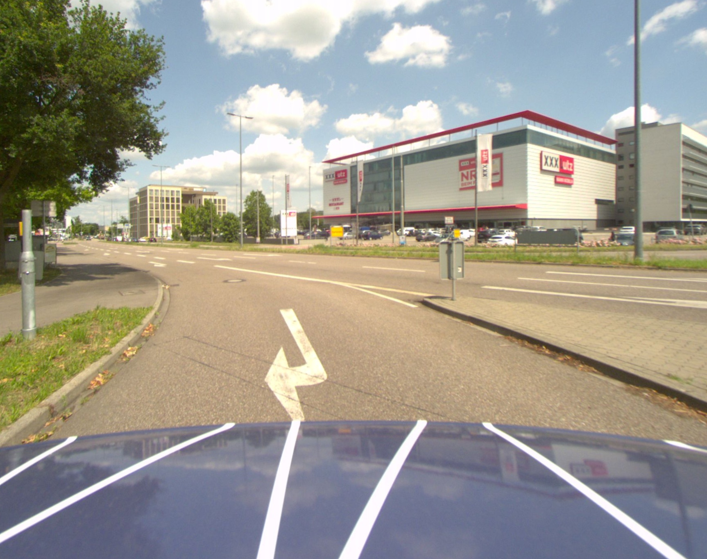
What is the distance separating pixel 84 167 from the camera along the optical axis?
43.5ft

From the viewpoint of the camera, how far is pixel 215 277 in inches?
558

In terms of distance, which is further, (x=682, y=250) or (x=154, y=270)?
(x=682, y=250)

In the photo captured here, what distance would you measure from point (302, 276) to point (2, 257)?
447 inches

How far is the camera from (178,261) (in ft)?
73.7

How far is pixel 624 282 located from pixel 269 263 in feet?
45.5

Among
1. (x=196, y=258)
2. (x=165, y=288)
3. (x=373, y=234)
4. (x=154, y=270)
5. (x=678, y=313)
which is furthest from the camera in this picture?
(x=373, y=234)

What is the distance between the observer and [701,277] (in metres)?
11.3

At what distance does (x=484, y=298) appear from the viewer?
30.6ft

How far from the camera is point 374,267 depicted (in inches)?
631

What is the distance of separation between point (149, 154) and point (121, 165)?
2.75 meters

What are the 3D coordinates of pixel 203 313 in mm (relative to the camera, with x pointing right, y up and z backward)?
(-3318, -747, -7860)

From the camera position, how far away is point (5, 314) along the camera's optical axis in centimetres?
699

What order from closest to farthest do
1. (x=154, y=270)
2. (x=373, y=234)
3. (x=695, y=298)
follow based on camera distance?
(x=695, y=298) < (x=154, y=270) < (x=373, y=234)

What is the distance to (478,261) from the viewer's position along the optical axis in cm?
1582

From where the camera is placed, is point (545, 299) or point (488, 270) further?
point (488, 270)

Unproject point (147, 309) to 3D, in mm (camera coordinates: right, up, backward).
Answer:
(-4464, -660, -7550)

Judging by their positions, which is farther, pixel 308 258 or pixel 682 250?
pixel 682 250

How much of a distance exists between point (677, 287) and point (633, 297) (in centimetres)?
181

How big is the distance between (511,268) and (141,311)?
40.6ft

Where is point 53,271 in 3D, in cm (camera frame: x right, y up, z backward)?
(-1414, 28, -1561)

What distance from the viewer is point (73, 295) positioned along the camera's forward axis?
8967 mm

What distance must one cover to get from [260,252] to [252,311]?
20310mm
